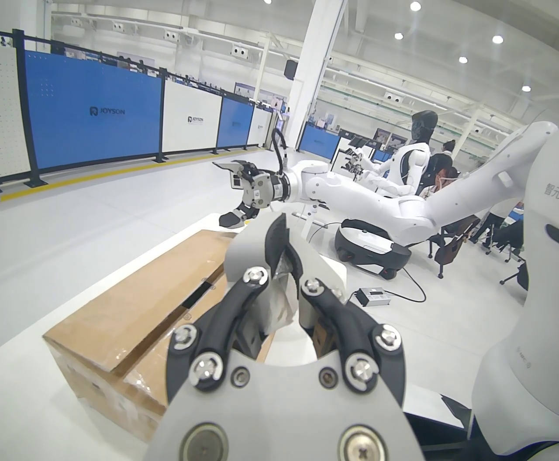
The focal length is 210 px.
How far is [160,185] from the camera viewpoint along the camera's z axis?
2261mm

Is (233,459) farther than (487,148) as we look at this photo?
No

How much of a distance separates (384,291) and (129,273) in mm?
1830

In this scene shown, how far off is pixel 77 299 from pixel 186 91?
128.81 inches

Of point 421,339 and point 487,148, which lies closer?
point 421,339

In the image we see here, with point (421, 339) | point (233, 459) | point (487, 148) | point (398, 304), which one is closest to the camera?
point (233, 459)

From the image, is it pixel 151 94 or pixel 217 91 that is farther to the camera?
pixel 217 91

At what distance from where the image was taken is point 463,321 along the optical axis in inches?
72.02

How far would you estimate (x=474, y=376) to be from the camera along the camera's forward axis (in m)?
1.339

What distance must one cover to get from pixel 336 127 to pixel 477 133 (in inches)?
151.52

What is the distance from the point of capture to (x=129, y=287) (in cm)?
28.2

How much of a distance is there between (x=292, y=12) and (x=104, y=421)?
713.8 centimetres

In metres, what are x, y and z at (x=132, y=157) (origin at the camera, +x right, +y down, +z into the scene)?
(-1.846, -0.880, 2.428)

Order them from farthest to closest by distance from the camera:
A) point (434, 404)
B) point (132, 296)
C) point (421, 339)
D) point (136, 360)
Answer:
point (421, 339)
point (434, 404)
point (132, 296)
point (136, 360)

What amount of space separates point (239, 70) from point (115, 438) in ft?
23.345

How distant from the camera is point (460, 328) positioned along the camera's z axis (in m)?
1.740

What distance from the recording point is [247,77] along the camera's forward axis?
5624 millimetres

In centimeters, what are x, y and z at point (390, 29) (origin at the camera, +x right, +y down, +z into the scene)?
(258.9, -501.2, 479.2)

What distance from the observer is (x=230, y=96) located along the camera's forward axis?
3.700 metres

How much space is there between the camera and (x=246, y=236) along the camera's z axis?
10.9 cm

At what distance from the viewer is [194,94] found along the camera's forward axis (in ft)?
9.553

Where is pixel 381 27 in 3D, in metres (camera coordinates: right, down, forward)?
(2.365, -5.076, 4.841)

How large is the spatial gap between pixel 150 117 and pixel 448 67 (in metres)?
6.692
